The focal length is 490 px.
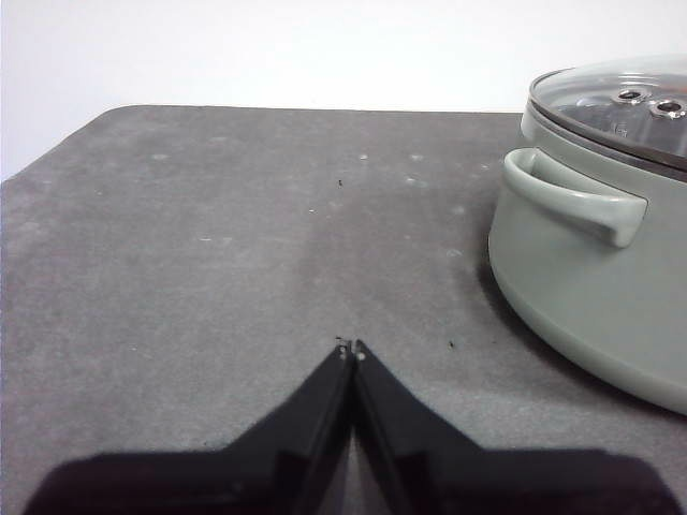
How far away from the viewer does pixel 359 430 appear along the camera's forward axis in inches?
4.31

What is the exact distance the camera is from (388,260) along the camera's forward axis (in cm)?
39.1

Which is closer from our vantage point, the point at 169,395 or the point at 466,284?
the point at 169,395

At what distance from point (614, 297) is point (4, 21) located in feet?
2.62

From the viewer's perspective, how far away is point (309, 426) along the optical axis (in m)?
0.09

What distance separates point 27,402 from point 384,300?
0.22m

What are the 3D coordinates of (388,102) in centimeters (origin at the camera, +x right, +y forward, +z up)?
(5.6, 75.2, 24.0)

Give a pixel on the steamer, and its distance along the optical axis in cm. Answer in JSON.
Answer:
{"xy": [580, 291], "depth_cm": 25.4}

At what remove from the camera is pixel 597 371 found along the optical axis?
26.8 centimetres

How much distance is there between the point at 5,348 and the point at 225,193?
0.24 m

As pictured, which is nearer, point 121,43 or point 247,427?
point 247,427

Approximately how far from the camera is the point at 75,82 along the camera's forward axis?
0.70m

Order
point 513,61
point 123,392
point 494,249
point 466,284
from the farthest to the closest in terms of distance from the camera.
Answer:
point 513,61 > point 466,284 > point 494,249 > point 123,392

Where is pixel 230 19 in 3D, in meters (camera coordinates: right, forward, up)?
(-0.167, 0.673, 0.328)

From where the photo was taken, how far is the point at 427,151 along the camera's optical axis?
1.975 ft

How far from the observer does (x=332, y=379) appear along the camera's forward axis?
104 millimetres

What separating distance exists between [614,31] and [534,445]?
0.70m

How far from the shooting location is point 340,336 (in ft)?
1.03
